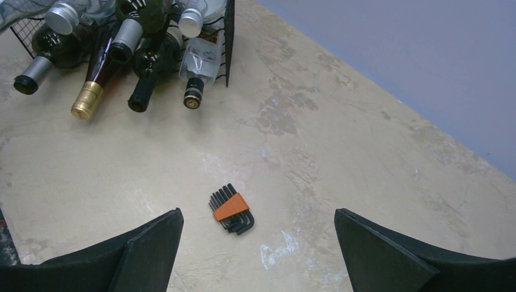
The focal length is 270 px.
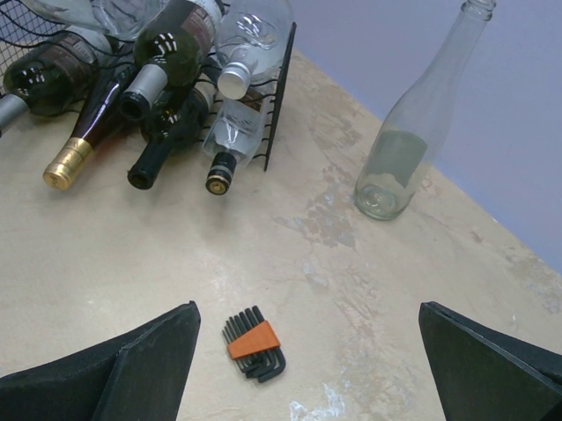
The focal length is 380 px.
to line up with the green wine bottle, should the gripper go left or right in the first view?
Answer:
left
